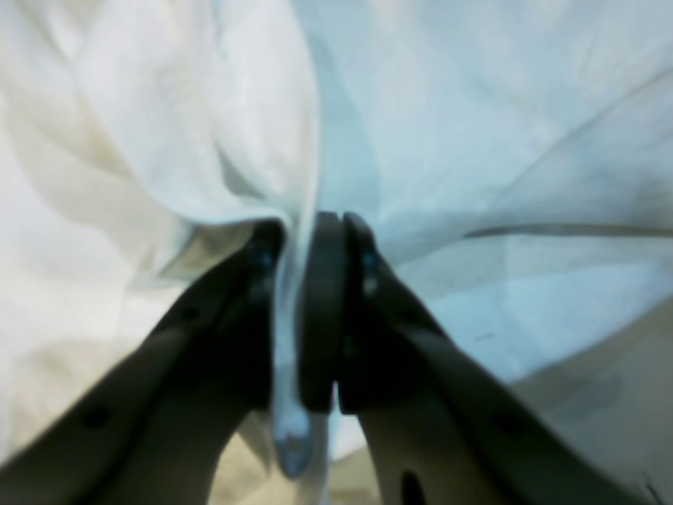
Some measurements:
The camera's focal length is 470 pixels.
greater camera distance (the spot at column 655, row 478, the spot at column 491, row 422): The spot at column 655, row 478.
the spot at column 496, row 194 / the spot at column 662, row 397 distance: 5 in.
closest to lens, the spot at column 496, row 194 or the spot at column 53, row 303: The spot at column 53, row 303.
